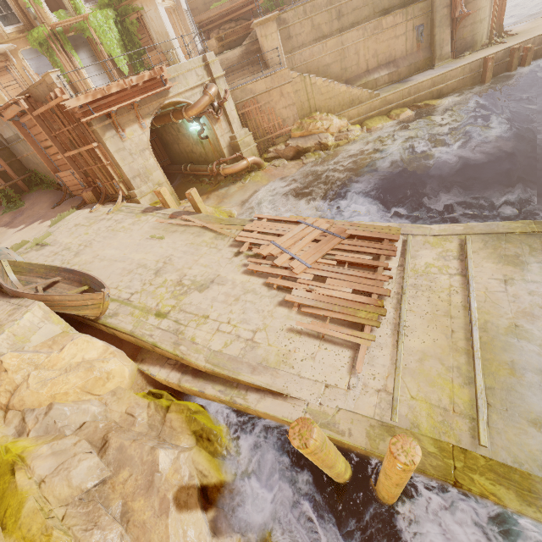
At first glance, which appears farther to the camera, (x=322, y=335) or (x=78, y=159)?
(x=78, y=159)

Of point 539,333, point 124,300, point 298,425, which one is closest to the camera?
point 298,425

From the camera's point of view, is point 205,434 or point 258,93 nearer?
point 205,434

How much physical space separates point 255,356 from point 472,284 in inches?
218

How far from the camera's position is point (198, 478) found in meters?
5.21

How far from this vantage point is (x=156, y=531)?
4.31 meters

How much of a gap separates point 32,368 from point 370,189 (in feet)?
45.9

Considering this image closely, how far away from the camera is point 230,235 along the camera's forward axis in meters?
10.2

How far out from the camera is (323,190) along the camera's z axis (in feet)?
48.0

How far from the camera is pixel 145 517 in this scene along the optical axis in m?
4.44

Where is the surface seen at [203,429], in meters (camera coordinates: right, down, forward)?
(-1.45, 3.41, 5.82)

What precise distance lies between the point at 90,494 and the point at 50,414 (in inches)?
83.6

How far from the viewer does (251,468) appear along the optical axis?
5.61 m

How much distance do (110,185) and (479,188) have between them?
17046 mm

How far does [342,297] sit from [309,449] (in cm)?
430

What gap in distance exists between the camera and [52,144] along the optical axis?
13.0 m

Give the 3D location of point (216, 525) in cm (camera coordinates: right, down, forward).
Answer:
(-94, 439, 467)

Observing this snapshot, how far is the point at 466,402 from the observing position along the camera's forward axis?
4.84 metres

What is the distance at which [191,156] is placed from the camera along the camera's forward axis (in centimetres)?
1966

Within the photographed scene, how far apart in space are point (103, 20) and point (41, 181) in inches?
493

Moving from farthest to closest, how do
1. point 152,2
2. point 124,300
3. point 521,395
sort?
point 152,2
point 124,300
point 521,395

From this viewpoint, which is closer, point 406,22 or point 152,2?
point 406,22

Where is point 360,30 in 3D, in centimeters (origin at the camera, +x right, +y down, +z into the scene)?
(576, -1553, 1747)
